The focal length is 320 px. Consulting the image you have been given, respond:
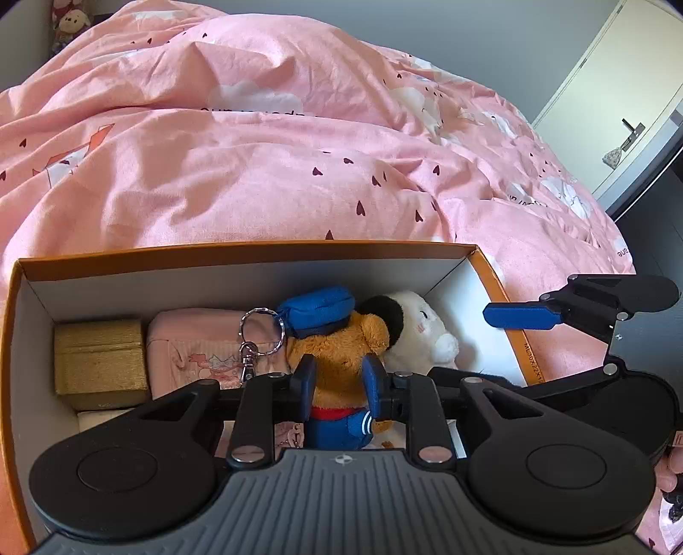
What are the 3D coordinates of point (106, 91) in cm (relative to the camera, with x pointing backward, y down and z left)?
(-26.1, -24.6, 29.9)

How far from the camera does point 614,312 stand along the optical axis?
12.7 centimetres

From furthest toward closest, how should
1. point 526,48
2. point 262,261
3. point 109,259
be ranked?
point 526,48
point 262,261
point 109,259

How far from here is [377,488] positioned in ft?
0.17

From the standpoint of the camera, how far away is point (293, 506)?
4.6 cm

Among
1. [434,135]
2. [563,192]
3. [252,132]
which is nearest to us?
[252,132]

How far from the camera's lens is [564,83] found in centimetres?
160.6

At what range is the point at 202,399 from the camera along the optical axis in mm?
82

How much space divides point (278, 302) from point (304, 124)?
29.4 centimetres

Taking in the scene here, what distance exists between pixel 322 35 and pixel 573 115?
227.0 centimetres

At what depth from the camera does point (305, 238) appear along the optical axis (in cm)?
25.8

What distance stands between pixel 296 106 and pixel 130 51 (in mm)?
290

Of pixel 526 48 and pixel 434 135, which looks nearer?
pixel 434 135

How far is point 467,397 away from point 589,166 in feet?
7.82

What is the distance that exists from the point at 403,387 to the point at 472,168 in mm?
433

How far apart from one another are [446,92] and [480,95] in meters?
0.25

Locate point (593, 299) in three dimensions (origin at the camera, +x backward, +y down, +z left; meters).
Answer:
(-0.149, 0.009, -0.152)

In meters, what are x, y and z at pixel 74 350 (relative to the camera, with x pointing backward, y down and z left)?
(-0.127, 0.036, 0.148)

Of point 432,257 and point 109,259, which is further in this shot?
point 432,257

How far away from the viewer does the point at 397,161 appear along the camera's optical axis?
391 mm

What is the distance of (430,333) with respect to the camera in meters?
0.22

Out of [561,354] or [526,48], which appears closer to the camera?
[561,354]

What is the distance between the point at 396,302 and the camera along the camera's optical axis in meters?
0.22
